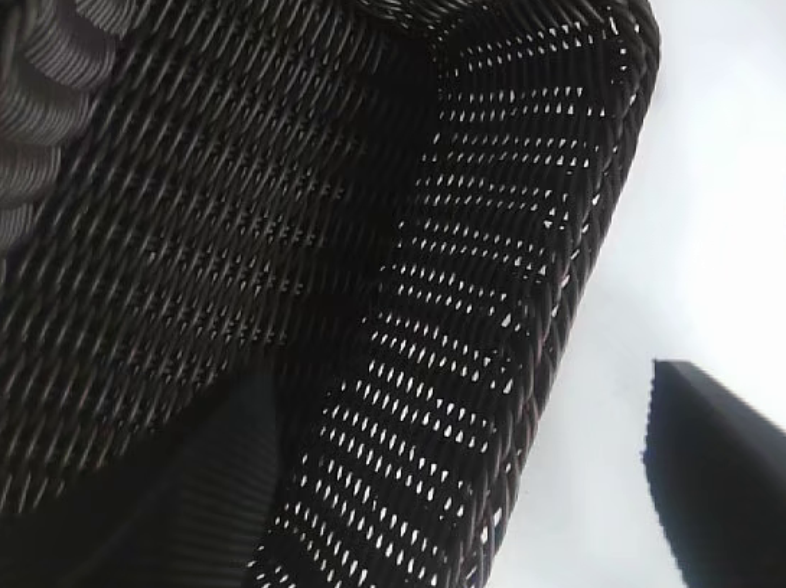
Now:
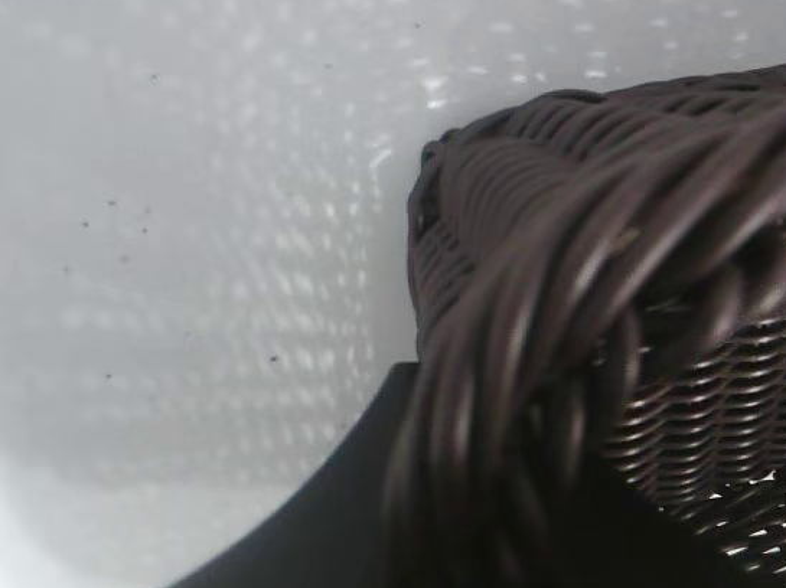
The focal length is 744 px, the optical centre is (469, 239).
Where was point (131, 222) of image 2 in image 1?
out of view
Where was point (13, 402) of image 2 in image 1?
out of view
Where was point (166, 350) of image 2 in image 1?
out of view
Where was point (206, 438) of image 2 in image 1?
out of view
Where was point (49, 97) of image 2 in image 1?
out of view
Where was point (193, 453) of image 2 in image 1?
out of view
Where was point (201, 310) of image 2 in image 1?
out of view
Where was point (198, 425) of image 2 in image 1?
out of view
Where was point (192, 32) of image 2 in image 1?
out of view
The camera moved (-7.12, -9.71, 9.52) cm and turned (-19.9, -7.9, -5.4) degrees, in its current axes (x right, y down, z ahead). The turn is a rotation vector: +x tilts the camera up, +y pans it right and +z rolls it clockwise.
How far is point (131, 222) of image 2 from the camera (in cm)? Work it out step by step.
In image 1: out of view, so can't triangulate
Depth ≈ 14.6 cm
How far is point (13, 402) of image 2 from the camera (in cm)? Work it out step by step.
In image 1: out of view, so can't triangulate
Depth ≈ 15.2 cm
